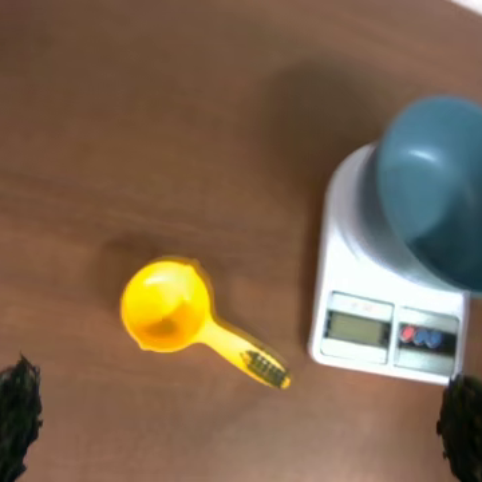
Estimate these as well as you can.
<question>To separate the yellow scoop @ (x=165, y=307) from the gripper, is it good advice to move the yellow scoop @ (x=165, y=307) toward the camera image's right?</question>
<answer>no</answer>
<question>Would a gripper entering from the right border of the photo reach the yellow scoop @ (x=165, y=307) sooner than one entering from the left border?</question>
<answer>no</answer>
<question>If one sentence says the scale @ (x=388, y=320) is not left of centre and another says the scale @ (x=388, y=320) is not right of centre, which sentence is correct, the second or the first?</question>
<answer>the first</answer>
<question>Which direction, right or left, would a camera pan that heads away from the scale @ (x=388, y=320)?</question>
<answer>left</answer>
